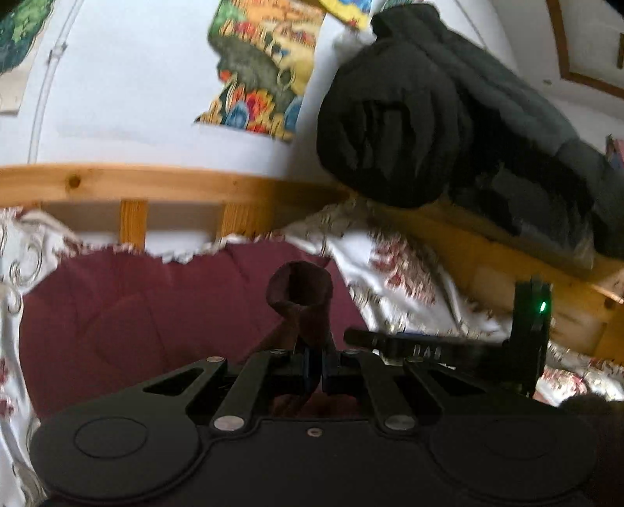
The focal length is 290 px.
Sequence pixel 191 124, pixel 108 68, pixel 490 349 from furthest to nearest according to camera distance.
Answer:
pixel 191 124
pixel 108 68
pixel 490 349

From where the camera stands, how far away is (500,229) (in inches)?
19.00

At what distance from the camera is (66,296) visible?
0.246 meters

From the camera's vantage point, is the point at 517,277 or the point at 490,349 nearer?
the point at 490,349

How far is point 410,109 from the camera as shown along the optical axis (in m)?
0.346

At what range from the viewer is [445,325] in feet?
1.451

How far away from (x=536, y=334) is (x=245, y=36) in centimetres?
65.1

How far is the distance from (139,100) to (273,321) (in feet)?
1.425

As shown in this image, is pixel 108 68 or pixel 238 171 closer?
pixel 108 68

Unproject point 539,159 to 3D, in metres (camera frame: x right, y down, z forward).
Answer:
(0.338, -0.164, 0.321)

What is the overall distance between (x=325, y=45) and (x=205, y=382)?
2.453ft

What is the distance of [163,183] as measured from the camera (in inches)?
15.97

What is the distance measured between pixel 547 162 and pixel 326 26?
582 millimetres

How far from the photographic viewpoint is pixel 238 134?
53.0cm

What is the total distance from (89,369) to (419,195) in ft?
1.618

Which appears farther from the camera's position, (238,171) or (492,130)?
(238,171)

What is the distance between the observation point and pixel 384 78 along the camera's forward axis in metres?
0.342

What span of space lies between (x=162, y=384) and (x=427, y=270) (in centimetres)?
52.8

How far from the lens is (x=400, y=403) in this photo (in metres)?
0.067

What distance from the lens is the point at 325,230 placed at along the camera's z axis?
0.531 metres

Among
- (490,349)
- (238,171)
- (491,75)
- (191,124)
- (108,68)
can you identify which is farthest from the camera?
(238,171)

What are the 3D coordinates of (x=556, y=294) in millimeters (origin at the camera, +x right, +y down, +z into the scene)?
(462, 50, 416)

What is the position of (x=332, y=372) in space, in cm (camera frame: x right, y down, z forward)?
(0.6, 3.7, 10.0)
